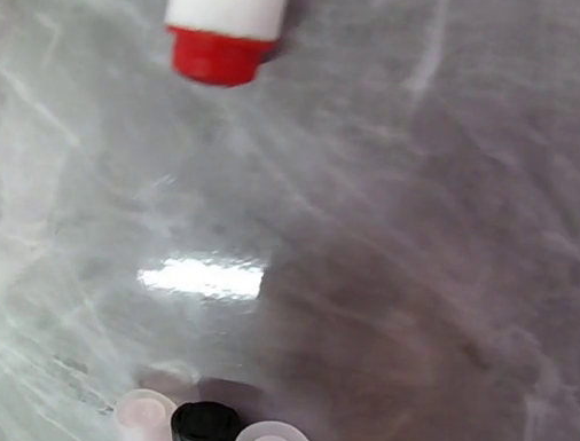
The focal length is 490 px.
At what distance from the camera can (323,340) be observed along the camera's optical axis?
0.289ft

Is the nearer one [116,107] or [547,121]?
[547,121]

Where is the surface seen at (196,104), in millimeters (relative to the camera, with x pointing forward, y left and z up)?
(80, 16, 20)

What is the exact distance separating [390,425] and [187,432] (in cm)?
4.2

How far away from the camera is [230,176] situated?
83mm

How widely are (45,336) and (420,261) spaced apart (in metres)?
0.10

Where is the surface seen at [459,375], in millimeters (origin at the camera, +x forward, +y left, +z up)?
(82, -31, -28)

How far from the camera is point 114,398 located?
0.11 m

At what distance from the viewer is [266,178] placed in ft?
0.27

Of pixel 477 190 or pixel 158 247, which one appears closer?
pixel 477 190

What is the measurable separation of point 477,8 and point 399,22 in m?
0.01

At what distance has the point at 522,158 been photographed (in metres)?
0.07

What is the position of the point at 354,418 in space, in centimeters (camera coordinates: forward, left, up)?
(9.2, -1.3, -4.0)

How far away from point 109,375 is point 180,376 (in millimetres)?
22

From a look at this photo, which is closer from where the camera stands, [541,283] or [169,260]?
[541,283]

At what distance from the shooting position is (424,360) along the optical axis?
0.273 ft

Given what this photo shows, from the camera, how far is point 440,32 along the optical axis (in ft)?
0.21

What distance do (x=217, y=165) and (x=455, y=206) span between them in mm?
40

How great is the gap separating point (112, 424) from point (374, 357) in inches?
3.05

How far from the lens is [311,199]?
0.262 ft

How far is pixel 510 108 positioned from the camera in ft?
0.21
